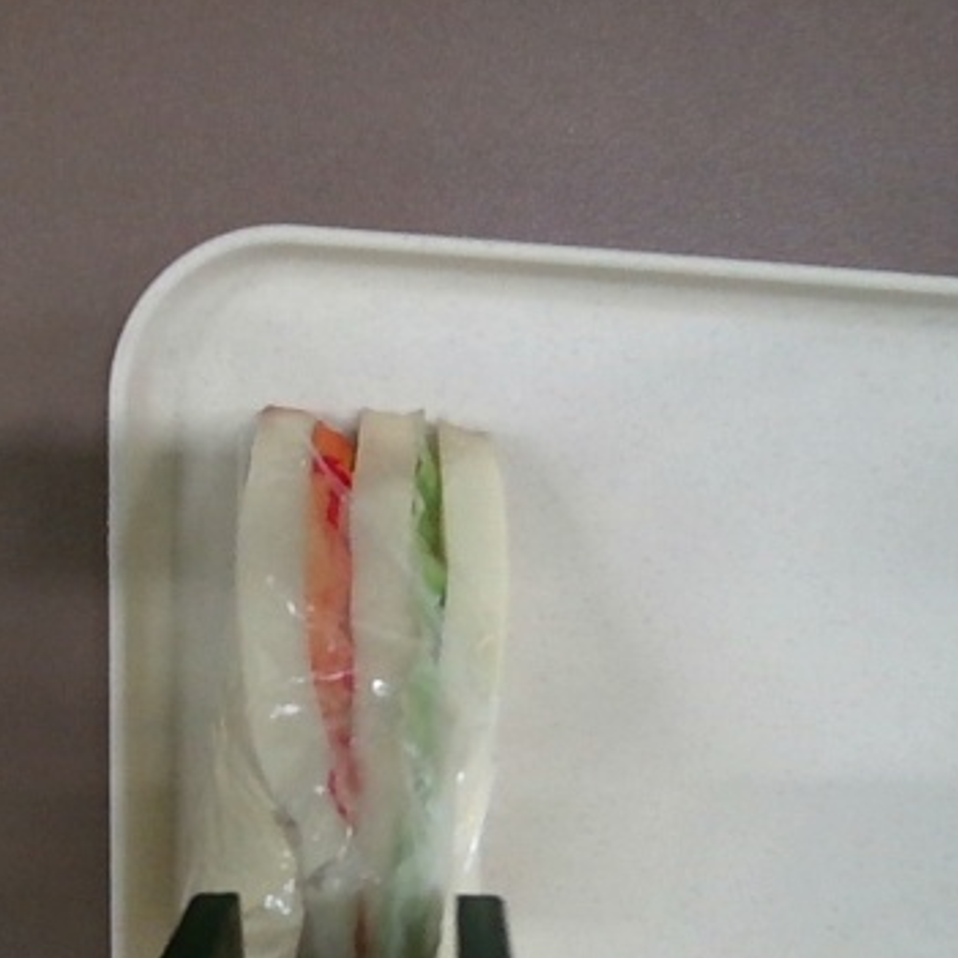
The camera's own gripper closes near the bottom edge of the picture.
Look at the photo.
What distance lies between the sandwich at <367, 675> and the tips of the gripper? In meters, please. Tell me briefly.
Distance is 0.042m.
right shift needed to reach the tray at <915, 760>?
Yes
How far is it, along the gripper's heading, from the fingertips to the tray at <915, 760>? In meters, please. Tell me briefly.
About 0.074m, forward only.
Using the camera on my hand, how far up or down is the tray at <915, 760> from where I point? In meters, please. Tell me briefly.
Looks like 0.006m up.
